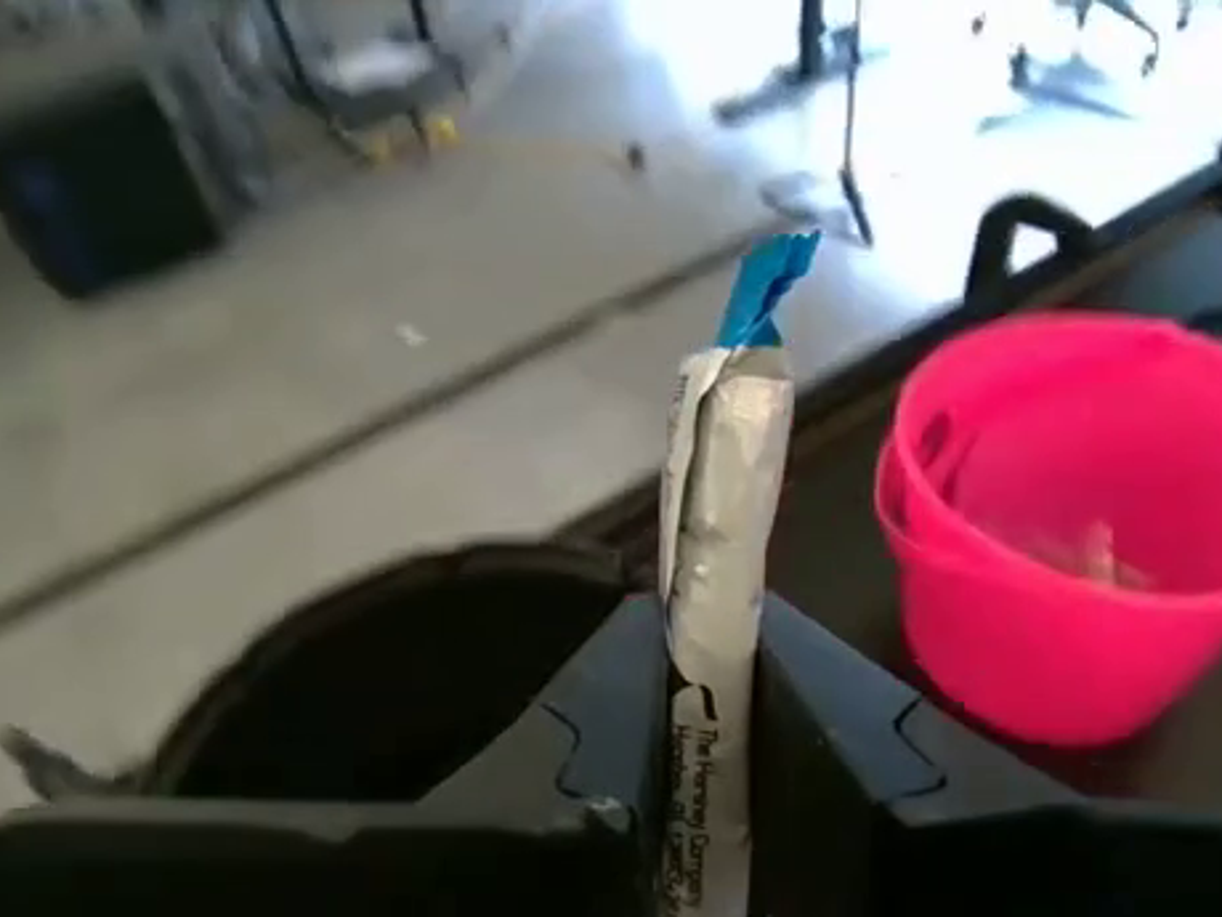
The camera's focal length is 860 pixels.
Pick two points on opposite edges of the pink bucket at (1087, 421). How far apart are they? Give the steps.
Real size: about 14.6 cm
Edge pixels: (961, 338), (1219, 655)
Size in the image = sqrt((1219 - 961)^2 + (655 - 338)^2) = 409 px
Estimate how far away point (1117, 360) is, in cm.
35.0
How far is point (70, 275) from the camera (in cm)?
241.6
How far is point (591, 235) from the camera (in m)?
2.398
